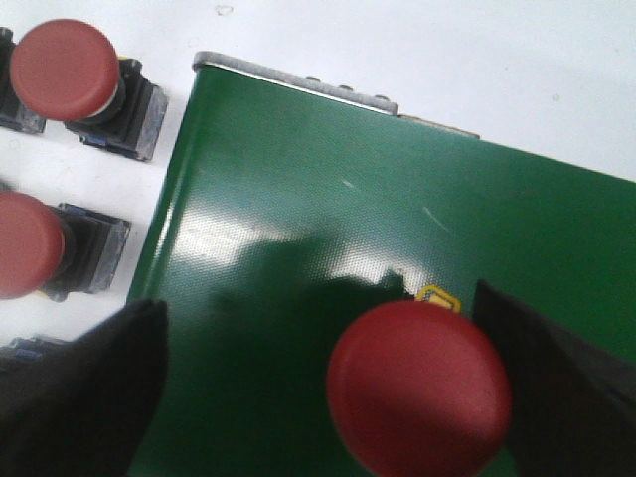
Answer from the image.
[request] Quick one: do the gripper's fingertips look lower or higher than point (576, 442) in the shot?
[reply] higher
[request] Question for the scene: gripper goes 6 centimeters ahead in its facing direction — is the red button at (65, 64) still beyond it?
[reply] yes
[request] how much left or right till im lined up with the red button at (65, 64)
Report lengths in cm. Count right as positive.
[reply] -9.0
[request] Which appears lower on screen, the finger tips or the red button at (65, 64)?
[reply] the finger tips
